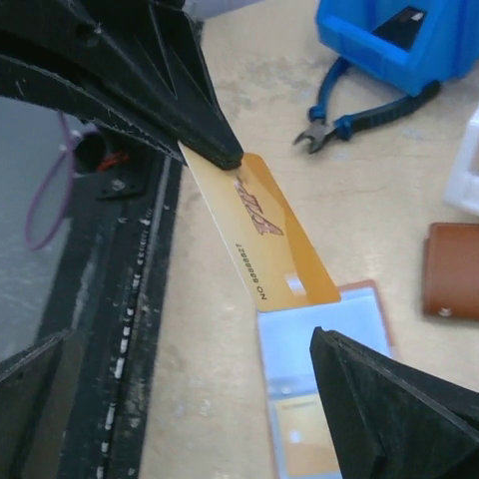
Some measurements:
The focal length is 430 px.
Let me know the depth of the tan-orange card seen at (279, 266). Use a full sentence.
The range from the camera to the tan-orange card seen at (279, 266) is 175 mm.

Left of the end effector or right of it, where's the tan-orange card seen at (279, 266)? Use a full sentence.
In this image, the tan-orange card seen at (279, 266) sits on the gripper's right.

